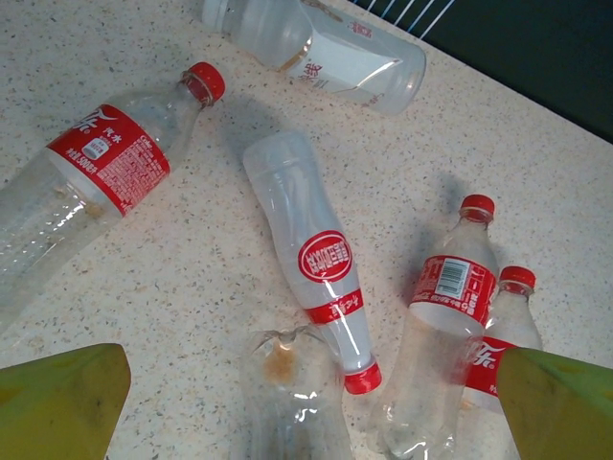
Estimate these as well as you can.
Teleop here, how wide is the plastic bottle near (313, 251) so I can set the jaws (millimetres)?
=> Somewhere near 52 millimetres.
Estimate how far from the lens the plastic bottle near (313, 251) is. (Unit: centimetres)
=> About 26.4 centimetres.
